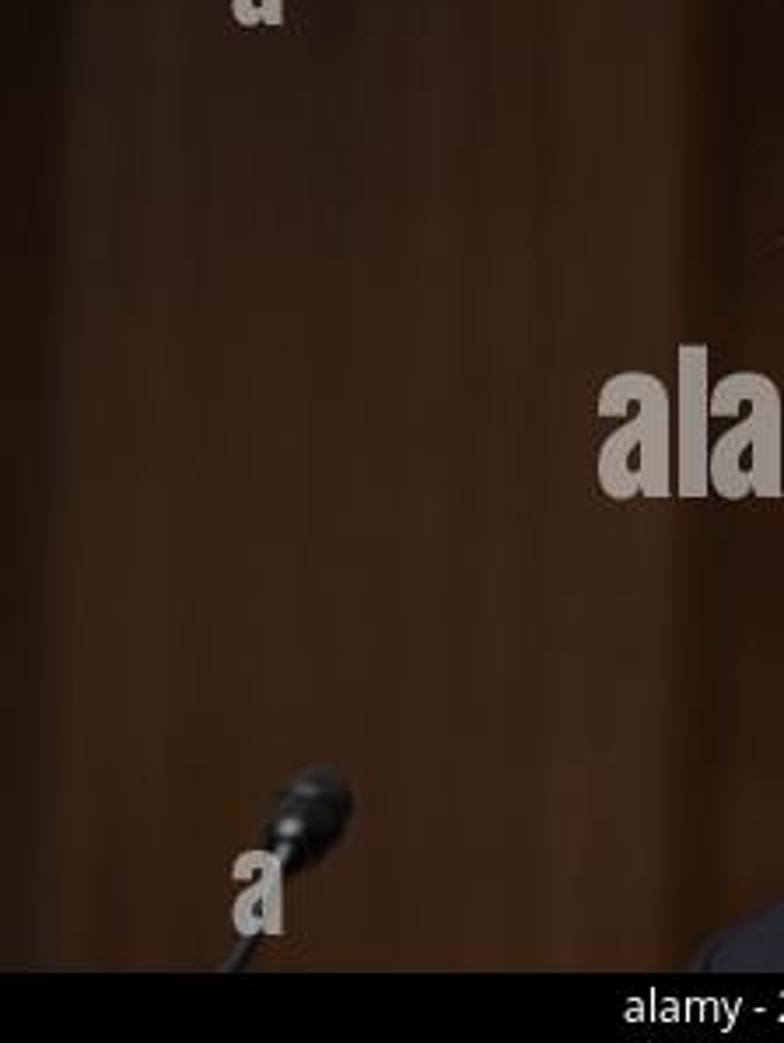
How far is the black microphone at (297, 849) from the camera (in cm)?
338.7
